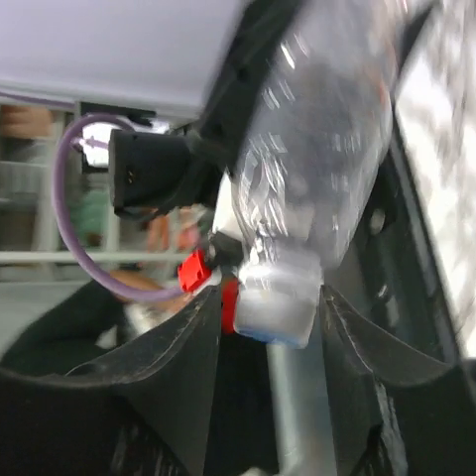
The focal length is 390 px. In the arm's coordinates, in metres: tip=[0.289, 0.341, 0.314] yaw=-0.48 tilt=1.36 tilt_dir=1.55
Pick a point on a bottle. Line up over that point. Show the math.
Bottle: at (316, 143)
Where the gripper would land: (271, 291)
Error right in the image ≈ 0.010 m
Error up in the image ≈ 0.061 m
Image right, in the arm's axes = (cos(yaw), sin(yaw)) = (cos(-0.48), sin(-0.48)) = (0.887, -0.462)
Image up, in the arm's axes = (-sin(yaw), cos(yaw)) = (0.462, 0.887)
Move = error right · image right + error up · image up = 0.010 · (0.887, -0.462) + 0.061 · (0.462, 0.887) = (0.037, 0.049) m
New position = tip + move = (0.289, 0.341) + (0.037, 0.049) = (0.326, 0.390) m
Length of the move = √(0.037² + 0.049²) = 0.061 m
Lined up before the move (within 0.02 m)? 0.061 ≥ 0.02, so no
